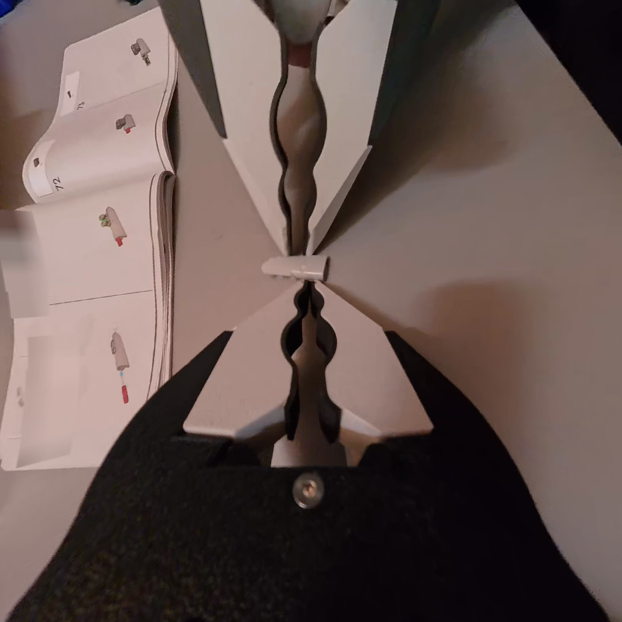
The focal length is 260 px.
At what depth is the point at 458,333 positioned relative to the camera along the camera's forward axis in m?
0.132

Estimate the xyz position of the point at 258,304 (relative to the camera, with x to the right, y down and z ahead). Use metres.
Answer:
(-0.032, -0.004, 0.160)

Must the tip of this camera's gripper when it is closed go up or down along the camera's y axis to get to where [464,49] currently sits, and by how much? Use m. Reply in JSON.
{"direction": "up", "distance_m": 0.151}

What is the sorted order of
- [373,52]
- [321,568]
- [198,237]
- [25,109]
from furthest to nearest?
1. [25,109]
2. [198,237]
3. [373,52]
4. [321,568]

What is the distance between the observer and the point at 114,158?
7.73 inches

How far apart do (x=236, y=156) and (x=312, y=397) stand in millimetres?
122

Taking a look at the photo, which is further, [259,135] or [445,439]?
[259,135]

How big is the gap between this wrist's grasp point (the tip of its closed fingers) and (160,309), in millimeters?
100

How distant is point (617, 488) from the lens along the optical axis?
0.349ft

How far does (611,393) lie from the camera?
0.113m

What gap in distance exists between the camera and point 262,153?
11.2 cm

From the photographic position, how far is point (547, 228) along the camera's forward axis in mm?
133

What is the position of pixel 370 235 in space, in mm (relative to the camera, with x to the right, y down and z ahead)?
(35, -44, 153)

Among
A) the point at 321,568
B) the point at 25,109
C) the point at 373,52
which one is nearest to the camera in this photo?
the point at 321,568

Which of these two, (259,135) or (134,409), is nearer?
(259,135)

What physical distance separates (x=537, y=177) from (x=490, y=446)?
5.95 inches

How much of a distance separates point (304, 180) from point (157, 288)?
4.70 inches

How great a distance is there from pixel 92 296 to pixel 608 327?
0.964ft

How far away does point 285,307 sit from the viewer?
0.363 feet

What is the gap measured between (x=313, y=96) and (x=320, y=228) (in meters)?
0.118

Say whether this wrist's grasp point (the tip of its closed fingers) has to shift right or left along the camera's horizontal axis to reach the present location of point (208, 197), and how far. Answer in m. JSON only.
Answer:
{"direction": "left", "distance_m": 0.073}

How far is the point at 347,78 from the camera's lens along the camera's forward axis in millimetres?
96

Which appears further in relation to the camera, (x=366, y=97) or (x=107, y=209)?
(x=107, y=209)

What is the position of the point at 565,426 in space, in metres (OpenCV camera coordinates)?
(0.112, 0.051, 0.115)

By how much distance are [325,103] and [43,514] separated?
27.4 cm

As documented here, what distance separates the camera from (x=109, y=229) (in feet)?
0.588

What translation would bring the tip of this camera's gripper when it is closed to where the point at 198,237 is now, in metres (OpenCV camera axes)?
(-0.078, -0.037, 0.028)
